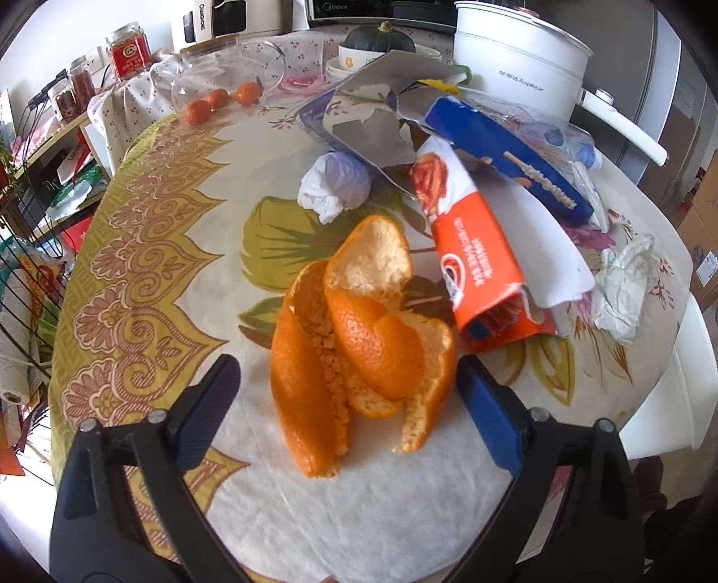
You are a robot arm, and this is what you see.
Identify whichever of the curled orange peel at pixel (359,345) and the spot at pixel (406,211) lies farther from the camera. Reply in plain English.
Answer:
The spot at pixel (406,211).
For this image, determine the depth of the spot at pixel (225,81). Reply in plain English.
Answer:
359 millimeters or so.
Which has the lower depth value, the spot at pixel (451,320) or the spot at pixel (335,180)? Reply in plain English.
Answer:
The spot at pixel (451,320) is nearer.
